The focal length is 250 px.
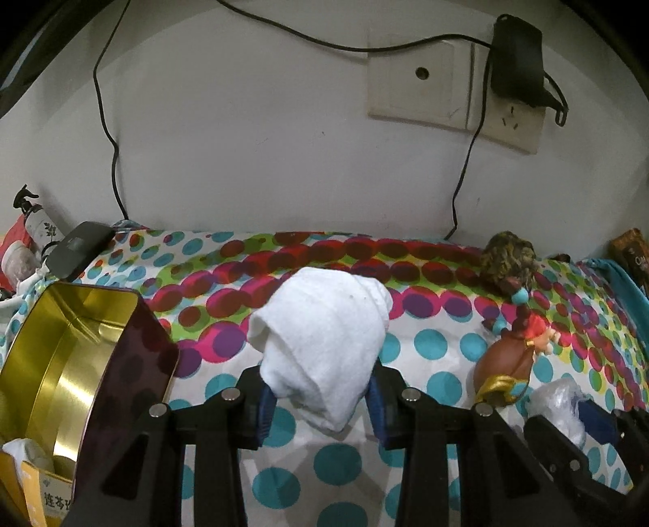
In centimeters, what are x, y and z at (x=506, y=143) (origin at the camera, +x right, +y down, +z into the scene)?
(16.8, -12.3, 15.2)

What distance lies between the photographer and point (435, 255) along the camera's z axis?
21.8cm

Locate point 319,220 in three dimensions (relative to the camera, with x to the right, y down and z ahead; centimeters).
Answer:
(-0.1, -5.9, 24.1)

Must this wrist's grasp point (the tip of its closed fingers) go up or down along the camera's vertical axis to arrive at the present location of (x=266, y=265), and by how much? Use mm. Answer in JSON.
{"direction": "up", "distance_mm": 47}

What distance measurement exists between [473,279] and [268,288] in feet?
0.588

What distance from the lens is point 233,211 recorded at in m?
0.242

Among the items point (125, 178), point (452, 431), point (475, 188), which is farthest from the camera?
point (125, 178)

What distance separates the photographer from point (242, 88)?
155 millimetres

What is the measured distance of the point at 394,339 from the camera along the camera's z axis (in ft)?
0.517

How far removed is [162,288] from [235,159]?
13.7 cm

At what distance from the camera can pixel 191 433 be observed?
0.207 feet

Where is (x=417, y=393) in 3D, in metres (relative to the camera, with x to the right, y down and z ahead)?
(0.034, 0.040, 0.076)

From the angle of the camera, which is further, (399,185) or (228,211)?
(228,211)

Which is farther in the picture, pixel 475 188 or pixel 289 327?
pixel 475 188

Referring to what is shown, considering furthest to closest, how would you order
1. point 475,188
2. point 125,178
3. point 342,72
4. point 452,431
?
point 125,178 → point 475,188 → point 342,72 → point 452,431

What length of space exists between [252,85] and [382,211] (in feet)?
0.546

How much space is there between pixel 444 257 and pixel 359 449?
0.183 meters

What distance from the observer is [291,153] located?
0.196m

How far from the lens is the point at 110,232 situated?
9.84 inches

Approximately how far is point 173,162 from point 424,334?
28.0 centimetres

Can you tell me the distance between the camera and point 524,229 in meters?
0.208

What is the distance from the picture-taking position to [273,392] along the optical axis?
0.287 ft

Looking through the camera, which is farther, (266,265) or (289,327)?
(266,265)

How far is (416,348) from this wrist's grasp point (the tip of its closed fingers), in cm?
6.7

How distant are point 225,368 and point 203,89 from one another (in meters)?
0.230

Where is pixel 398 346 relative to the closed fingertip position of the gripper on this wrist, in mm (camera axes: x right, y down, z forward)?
(51, 9, 23)

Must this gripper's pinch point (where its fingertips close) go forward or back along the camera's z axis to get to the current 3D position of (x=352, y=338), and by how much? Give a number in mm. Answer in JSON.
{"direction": "back", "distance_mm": 42}
